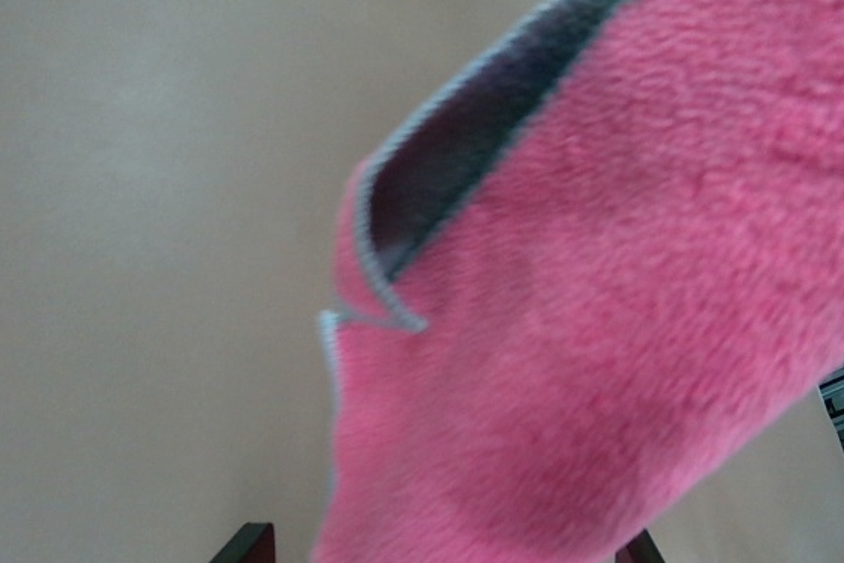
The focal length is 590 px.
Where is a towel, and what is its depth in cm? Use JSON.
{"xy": [630, 340], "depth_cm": 12.2}
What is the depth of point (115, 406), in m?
0.363
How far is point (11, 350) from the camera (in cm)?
35.0
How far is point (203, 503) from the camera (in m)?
0.361
